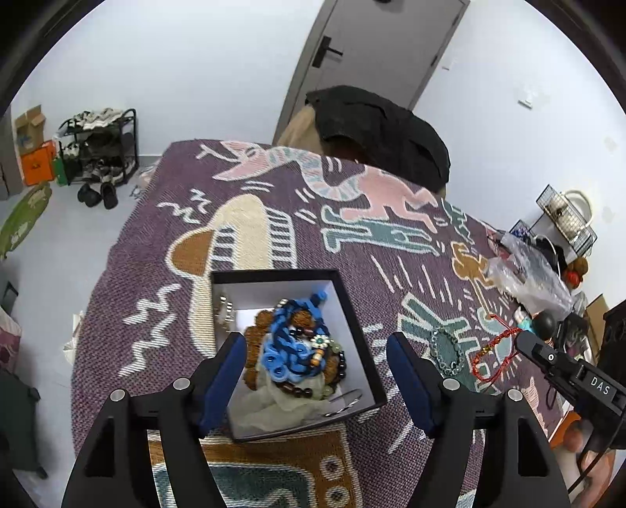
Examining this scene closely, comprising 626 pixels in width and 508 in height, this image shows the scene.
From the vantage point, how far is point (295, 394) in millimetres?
156

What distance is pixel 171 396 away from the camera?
0.063 metres

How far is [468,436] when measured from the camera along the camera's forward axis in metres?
0.046

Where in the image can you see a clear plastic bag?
(532,270)

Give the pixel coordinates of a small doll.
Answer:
(540, 322)

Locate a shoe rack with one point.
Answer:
(98,152)

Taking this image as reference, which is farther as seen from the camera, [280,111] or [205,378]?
[280,111]

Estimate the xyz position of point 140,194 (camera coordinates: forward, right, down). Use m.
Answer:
(0.322, -0.304, -0.135)

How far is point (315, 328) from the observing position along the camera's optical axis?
0.192 metres

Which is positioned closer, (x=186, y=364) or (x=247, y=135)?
(x=186, y=364)

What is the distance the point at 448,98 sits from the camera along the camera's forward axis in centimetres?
104.5

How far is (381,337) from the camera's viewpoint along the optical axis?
245 millimetres

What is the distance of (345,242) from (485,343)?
271 millimetres

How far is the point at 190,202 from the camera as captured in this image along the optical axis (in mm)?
272

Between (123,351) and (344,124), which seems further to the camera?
(344,124)

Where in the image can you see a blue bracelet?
(286, 352)

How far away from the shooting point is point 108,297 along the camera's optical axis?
0.154 meters

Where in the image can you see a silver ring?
(344, 403)

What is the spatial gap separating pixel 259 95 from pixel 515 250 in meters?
1.552

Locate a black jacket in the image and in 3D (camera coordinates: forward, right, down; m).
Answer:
[380,129], at (0.565, 0.179, -0.393)

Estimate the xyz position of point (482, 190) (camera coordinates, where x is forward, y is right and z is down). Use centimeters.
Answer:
(93.4, 83.3, -40.6)

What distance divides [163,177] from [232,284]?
23.5 cm

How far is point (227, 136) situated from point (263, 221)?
1487 millimetres
